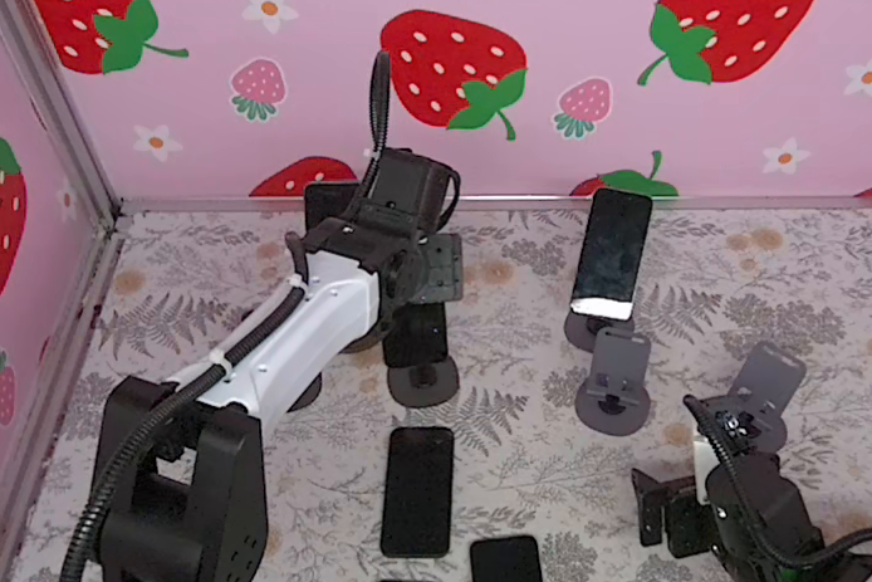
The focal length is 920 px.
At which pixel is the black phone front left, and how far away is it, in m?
(420, 470), 0.982 m
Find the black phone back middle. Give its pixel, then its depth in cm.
(328, 201), 100.6 cm
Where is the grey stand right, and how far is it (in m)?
(770, 377), 0.951 m
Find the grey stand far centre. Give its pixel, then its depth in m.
(584, 328), 1.110 m
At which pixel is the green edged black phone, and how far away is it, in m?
(608, 277), 1.037 m
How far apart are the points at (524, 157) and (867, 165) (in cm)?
46.2
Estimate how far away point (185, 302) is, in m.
1.131
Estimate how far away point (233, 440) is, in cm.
51.4
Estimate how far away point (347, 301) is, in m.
0.651
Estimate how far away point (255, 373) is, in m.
0.566
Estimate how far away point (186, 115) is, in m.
1.146
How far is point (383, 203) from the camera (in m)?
0.757
